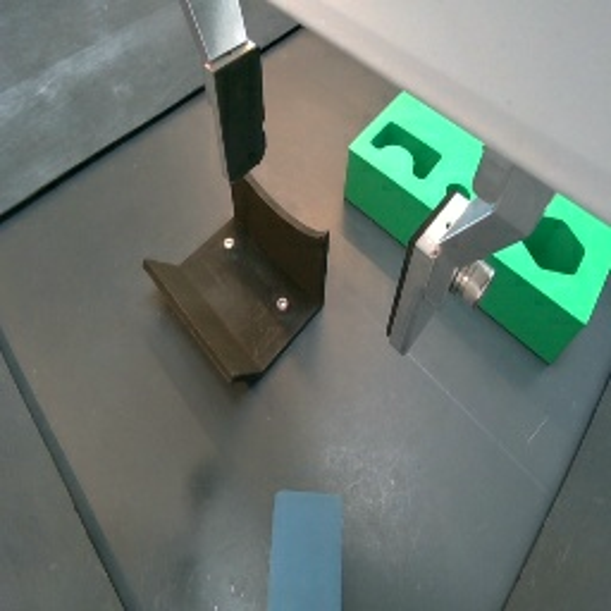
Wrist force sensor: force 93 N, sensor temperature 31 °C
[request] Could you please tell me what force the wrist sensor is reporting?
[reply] 93 N
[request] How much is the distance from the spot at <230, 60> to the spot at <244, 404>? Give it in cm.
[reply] Approximately 20.6 centimetres
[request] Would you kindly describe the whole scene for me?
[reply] Two metal gripper fingers reach over a dark grey work surface. A dark cradle-like part with two screws sits on the left, and a bright green block with shaped cutouts sits on the right. A blue, flat-looking object is partly visible at the bottom edge.
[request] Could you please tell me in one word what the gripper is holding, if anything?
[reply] Nothing
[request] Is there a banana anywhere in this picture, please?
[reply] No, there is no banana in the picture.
